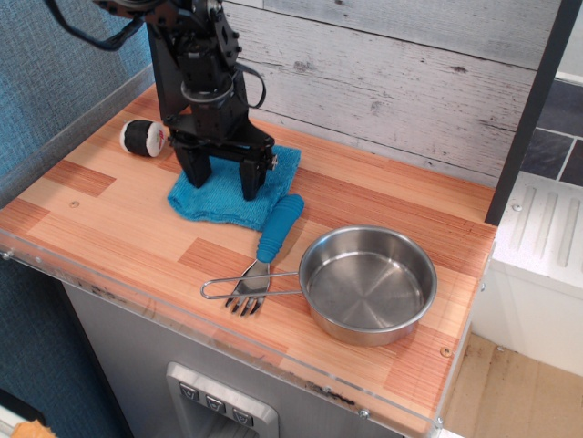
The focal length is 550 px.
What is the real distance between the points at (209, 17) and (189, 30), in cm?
1.8
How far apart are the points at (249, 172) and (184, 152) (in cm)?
6.3
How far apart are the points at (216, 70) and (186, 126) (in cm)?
7.7
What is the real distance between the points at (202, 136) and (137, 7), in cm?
16.1
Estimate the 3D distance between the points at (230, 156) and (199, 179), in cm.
5.2
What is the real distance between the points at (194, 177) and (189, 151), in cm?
3.0
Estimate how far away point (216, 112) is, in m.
0.43
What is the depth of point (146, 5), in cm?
30.7
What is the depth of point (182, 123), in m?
0.47
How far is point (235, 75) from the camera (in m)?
0.44
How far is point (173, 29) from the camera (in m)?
0.37
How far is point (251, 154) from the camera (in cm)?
46.2
